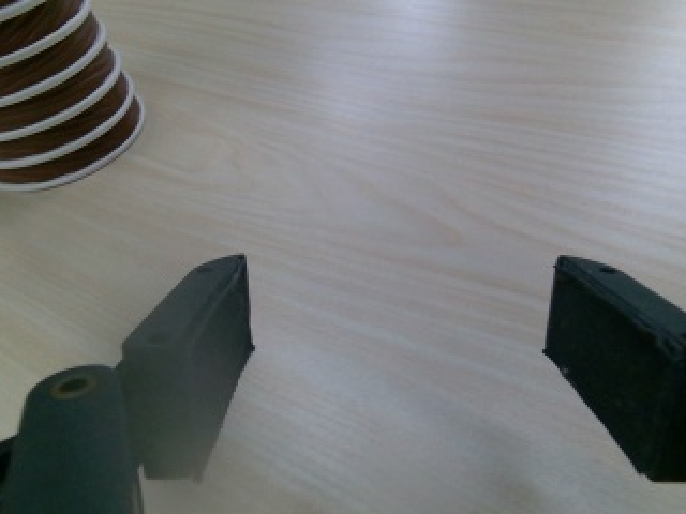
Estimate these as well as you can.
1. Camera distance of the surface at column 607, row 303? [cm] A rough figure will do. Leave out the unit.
8
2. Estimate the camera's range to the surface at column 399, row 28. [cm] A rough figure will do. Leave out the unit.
29
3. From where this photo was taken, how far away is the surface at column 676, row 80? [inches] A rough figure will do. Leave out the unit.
9
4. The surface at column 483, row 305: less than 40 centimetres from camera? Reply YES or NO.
YES
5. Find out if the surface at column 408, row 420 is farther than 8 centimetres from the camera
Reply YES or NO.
YES
